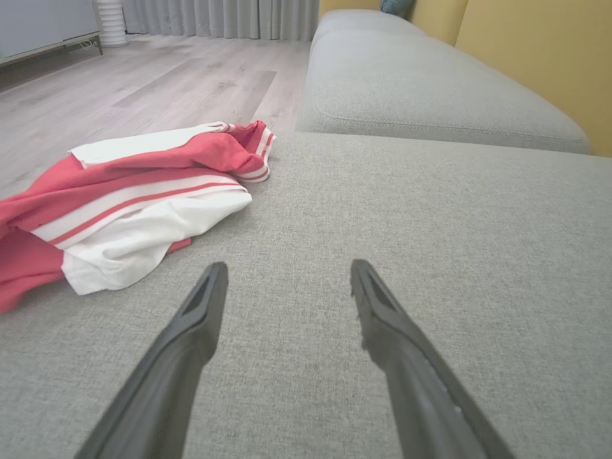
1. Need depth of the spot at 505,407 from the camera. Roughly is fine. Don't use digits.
Fifteen centimetres
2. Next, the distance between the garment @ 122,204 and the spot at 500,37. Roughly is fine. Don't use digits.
One hundred twenty-eight centimetres
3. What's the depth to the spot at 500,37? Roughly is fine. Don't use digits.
One hundred four centimetres
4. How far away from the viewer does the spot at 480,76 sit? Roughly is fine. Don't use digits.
Seventy-seven centimetres
